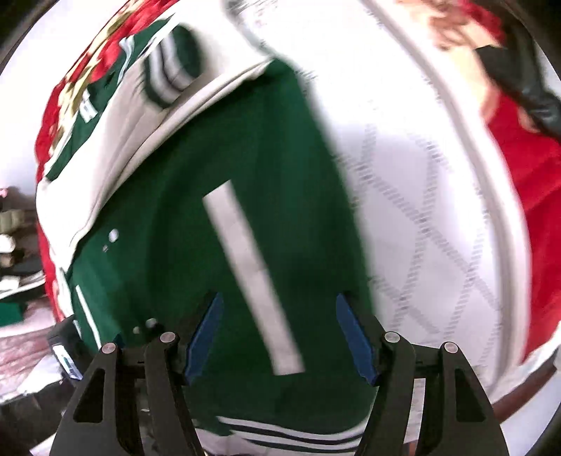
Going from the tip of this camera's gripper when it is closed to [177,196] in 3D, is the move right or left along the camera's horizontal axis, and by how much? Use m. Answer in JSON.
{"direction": "left", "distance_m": 0.095}

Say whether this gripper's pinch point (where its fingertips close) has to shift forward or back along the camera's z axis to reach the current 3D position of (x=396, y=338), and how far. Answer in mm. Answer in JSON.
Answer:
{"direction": "back", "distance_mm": 62}

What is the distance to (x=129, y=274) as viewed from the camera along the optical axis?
0.670 feet

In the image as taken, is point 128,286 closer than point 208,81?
No

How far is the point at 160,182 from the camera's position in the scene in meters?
0.184

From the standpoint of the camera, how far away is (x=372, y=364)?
61 mm

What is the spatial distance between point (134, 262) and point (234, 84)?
206 millimetres

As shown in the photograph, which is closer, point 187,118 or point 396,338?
point 396,338

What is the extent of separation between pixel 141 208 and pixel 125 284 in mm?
97

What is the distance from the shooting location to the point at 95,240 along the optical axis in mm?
207

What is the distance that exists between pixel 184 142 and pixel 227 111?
0.164 ft

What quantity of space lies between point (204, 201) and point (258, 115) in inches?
3.38

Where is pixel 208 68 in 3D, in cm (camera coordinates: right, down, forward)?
(-6.4, -14.9, 14.0)

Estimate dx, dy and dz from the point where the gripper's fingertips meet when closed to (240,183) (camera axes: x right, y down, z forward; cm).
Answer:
(-3.2, -7.9, 3.6)

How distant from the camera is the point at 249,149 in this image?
16.1 centimetres

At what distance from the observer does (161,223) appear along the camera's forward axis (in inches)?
7.39

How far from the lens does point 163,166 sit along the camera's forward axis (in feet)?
0.597

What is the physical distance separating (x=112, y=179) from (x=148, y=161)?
0.057 metres

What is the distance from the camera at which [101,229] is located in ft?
0.685

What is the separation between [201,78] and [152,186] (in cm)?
11.6

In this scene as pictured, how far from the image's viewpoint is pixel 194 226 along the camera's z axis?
0.180m

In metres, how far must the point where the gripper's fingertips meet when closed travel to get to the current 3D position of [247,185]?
0.088

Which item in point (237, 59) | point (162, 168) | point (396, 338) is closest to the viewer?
point (396, 338)

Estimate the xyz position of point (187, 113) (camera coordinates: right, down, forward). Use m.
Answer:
(-0.080, -0.106, 0.152)

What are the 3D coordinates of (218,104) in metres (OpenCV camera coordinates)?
(-0.055, -0.118, 0.162)

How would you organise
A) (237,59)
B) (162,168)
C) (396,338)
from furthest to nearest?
(162,168)
(237,59)
(396,338)
